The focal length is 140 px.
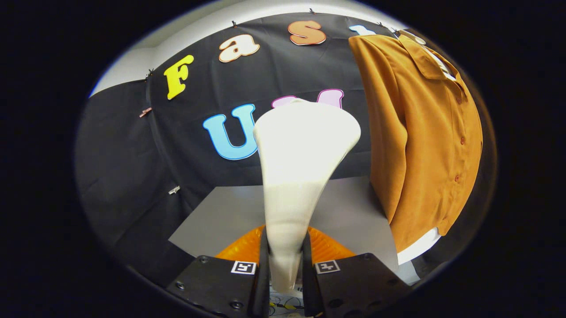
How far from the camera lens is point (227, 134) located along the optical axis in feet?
2.522

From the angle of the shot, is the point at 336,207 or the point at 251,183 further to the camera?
the point at 251,183

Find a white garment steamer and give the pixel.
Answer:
(300, 164)

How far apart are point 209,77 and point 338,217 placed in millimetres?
939

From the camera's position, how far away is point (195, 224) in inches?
13.05

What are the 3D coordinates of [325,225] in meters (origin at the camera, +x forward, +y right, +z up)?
(0.267, 0.079, -0.143)

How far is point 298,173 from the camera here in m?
0.120

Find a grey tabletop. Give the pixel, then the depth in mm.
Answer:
[349,212], 281 mm

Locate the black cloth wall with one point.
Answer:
[132,168]

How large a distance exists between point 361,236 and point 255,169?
0.744 m

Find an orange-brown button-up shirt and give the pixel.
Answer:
(424, 141)

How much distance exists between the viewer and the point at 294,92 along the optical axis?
2.065 ft

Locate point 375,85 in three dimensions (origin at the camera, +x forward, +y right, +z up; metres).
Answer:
(0.154, 0.133, 0.136)

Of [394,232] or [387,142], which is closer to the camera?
[387,142]

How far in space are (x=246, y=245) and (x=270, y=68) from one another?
0.792 meters

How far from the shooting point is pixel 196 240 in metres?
0.270

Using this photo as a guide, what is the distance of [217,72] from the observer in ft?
1.880

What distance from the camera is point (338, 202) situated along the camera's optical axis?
1.056ft

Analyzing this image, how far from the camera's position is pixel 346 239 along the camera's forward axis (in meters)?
0.218

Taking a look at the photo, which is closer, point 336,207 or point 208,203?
point 336,207

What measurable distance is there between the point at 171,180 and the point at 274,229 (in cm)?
123.1
